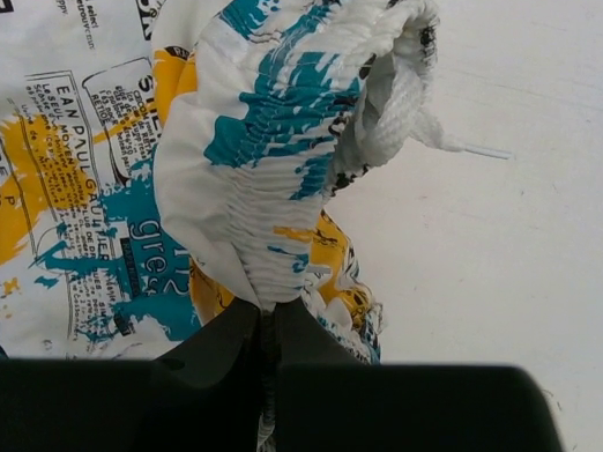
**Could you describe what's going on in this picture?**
Dark gripper jaws at the bottom seem to be pinching a piece of patterned fabric that is gathered and bunched up. The fabric is white with splashes of colour and printed lettering, and it lies on a plain, pale surface. The right side of the scene is mostly empty.

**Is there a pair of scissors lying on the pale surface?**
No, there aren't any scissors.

**What's the z-distance of the gathered elastic waistband located at <269, 154> from the camera? Reply in plain English.**
Measured from the camera, the gathered elastic waistband located at <269, 154> is 112 mm away.

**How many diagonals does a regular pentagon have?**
A regular pentagon has five diagonals.

**The spot at pixel <446, 156> — depth? Reply in plain English.**
The estimated depth of the spot at pixel <446, 156> from the camera is 327 mm.

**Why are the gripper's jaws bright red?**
They aren't red; they're black.

